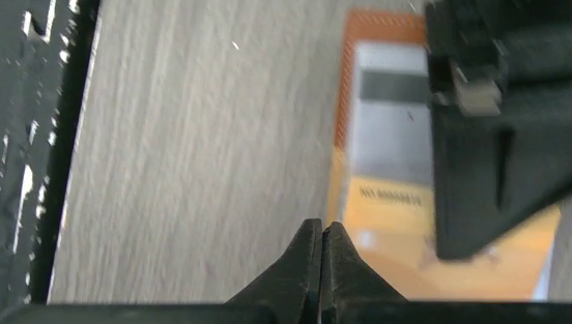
Tell me if the surface at [518, 213] is farther away than the surface at [115, 71]. -> no
Tell me how far it is between the surface at [115, 71] and the surface at [314, 168]. I need it in mm. No need to be exact. -> roughly 94 millimetres
I need the actual distance from the surface at [238, 237] to the surface at [199, 13], not the on-screen one. I need it in mm. No need to be exact. -> roughly 98 millimetres
Need depth of the surface at [238, 237] from the camera. I need it in mm. No need to be exact. -> roughly 205 millimetres
The surface at [418, 93] is how far from the camera in mm? No need to be exact. -> roughly 177 millimetres
Please report the distance between the lens and the surface at [199, 13]. I need it in mm. No need to be exact. -> roughly 193 millimetres
What is the depth value of the surface at [290, 52] in mm? No need to be exact. -> roughly 192 millimetres
How much is the distance from the surface at [290, 52] to the surface at [518, 213] in mm? No need to be exact. -> roughly 111 millimetres
